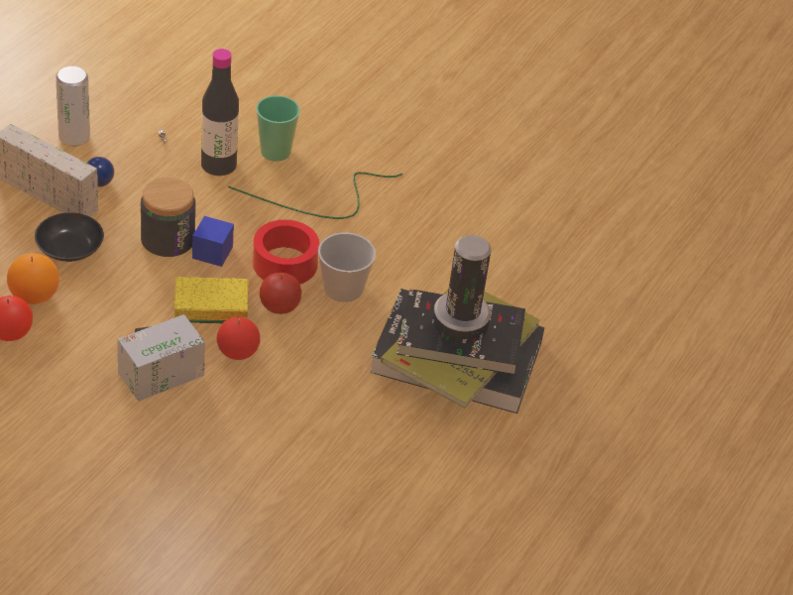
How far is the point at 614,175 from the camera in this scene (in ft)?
10.499

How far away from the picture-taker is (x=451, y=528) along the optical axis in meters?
2.612

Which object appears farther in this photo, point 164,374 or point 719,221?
point 719,221

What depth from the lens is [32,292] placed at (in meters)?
2.807

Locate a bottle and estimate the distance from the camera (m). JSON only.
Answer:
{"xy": [220, 118], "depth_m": 3.020}

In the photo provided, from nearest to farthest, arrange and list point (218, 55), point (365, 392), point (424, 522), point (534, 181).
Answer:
point (424, 522) < point (365, 392) < point (218, 55) < point (534, 181)

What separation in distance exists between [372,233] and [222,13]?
644mm

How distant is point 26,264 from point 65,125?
1.209 feet

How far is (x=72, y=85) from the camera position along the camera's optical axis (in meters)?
3.034

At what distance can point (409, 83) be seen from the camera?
333.2cm

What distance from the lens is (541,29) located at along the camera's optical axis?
348.8 cm

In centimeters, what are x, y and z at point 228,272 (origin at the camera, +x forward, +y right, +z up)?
(294.2, -26.7, 4.0)

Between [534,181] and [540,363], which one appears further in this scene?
[534,181]

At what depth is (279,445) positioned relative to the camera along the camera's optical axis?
2.692 meters

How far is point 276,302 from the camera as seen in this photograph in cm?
284.6

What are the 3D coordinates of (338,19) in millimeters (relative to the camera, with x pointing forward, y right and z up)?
(3453, -108, 519)

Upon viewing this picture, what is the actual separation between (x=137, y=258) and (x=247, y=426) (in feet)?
1.293

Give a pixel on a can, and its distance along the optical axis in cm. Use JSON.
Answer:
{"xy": [468, 278], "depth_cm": 269.3}

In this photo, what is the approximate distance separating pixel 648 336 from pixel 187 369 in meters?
0.731
